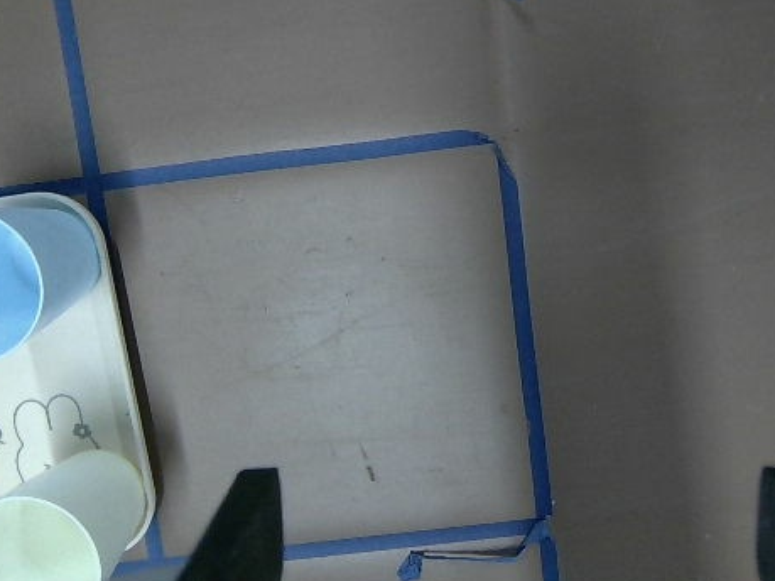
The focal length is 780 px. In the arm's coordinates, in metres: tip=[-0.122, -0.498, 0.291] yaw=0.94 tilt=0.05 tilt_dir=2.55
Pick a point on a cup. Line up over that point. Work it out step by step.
Cup: at (2, 267)
Where the gripper would land: (493, 267)
Offset right in the image ≈ -0.282 m
Offset up in the image ≈ 0.007 m
Image right, in the arm's axes = (cos(yaw), sin(yaw)) = (cos(0.94), sin(0.94)) = (0.590, 0.808)
Image up, in the arm's axes = (-sin(yaw), cos(yaw)) = (-0.808, 0.590)
Move = offset right * image right + offset up * image up = -0.282 * (0.590, 0.808) + 0.007 * (-0.808, 0.590) = (-0.172, -0.224) m
New position = tip + move = (-0.122, -0.498) + (-0.172, -0.224) = (-0.294, -0.722) m
Length of the move = sqrt((-0.172)^2 + (-0.224)^2) = 0.282 m
Already lined up (within 0.02 m)? 0.282 >= 0.02, so no
